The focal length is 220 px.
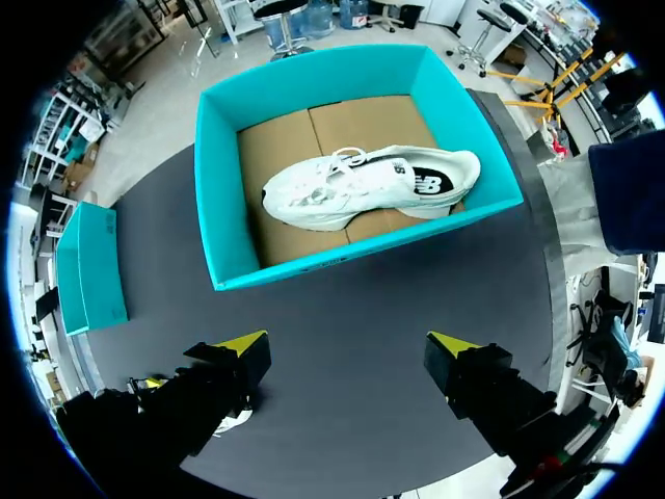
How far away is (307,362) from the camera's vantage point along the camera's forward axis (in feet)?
1.05

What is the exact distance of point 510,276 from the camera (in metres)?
0.34

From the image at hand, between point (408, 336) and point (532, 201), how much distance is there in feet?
1.33

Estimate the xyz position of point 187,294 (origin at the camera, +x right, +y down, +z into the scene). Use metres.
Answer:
(-0.298, 0.072, 0.319)

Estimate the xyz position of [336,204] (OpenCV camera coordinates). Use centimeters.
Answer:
(-1.5, -6.1, 25.3)

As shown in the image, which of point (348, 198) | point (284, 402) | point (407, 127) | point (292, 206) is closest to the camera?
point (348, 198)

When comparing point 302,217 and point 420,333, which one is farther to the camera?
point 420,333

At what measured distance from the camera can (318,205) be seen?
257 mm

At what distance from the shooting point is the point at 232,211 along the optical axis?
269 mm

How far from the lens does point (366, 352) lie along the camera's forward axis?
32.5 cm

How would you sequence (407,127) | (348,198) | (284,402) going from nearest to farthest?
1. (348,198)
2. (284,402)
3. (407,127)

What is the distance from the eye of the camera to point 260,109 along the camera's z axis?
0.30 m

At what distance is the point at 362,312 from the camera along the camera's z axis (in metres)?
0.33

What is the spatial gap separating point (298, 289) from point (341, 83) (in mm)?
355

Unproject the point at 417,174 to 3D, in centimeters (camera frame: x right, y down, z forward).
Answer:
(9.9, -11.9, 29.2)

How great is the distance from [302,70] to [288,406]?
56.1 cm

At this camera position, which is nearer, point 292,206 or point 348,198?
point 348,198

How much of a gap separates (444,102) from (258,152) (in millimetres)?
328

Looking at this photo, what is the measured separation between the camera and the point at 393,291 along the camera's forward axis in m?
0.33

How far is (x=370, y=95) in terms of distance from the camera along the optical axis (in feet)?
1.10

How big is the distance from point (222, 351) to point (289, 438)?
0.41 meters

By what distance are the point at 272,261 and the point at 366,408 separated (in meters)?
0.30

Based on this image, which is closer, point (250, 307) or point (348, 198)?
point (348, 198)
